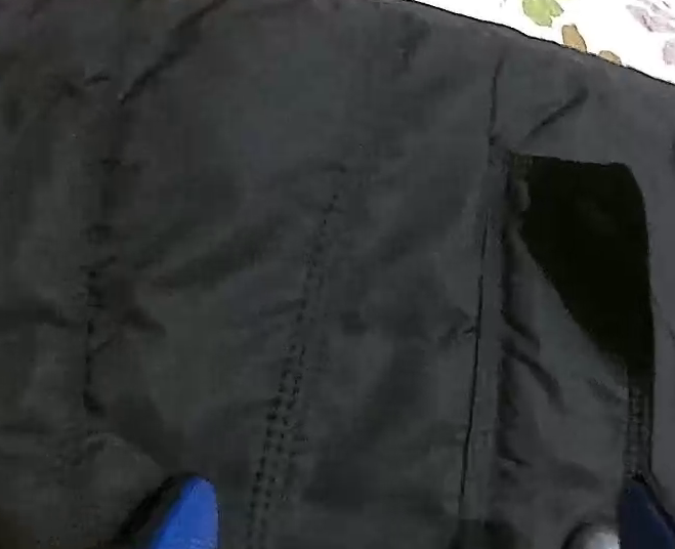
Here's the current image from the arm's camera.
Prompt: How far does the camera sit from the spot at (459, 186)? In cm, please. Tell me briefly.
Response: In this image, the depth of the spot at (459, 186) is roughly 14.7 centimetres.

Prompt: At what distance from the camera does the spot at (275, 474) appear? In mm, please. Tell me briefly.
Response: The distance from the camera to the spot at (275, 474) is 113 millimetres.

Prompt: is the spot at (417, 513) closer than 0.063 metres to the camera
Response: No

